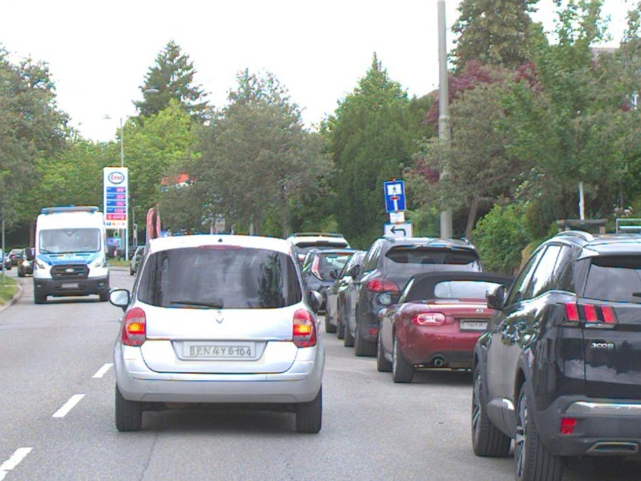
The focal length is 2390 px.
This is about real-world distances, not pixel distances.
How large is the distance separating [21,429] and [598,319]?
6980 mm

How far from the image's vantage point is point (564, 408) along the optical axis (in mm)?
14036

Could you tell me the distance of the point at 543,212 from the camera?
63.8 meters

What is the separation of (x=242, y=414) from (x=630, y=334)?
522 cm

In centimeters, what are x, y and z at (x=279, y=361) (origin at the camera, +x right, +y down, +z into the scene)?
(-31, 91, 1799)

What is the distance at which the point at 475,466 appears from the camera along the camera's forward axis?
54.7ft

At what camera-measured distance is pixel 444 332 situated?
84.4ft

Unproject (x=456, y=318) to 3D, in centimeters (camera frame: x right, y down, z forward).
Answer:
(146, 83, 2562)

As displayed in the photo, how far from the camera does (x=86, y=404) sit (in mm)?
22387

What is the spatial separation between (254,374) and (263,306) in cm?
54

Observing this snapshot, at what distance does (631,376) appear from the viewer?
1395 cm

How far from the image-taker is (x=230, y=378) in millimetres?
17909

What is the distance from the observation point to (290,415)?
1880cm

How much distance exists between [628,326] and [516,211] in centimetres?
5027

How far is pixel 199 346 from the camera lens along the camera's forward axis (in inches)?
709

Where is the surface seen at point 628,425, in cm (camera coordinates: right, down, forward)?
(178, 106, 1388)
